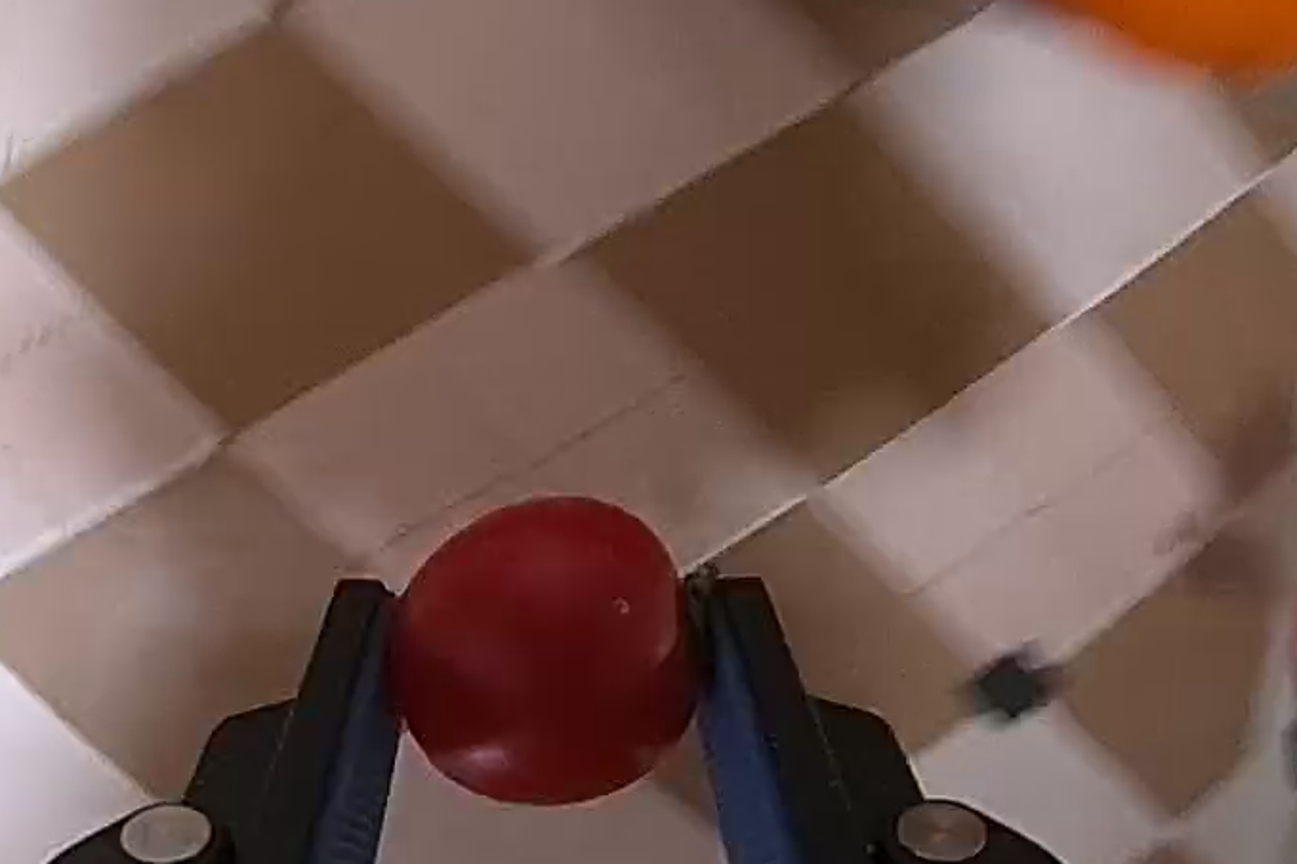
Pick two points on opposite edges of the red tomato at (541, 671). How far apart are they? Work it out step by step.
True span ≈ 3.1 cm
Edge pixels: (507, 508), (569, 801)
Span in pixels = √((569 − 507)² + (801 − 508)²) = 299 px
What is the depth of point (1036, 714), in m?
0.170
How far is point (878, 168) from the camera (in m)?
0.165
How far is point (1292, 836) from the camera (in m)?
0.182
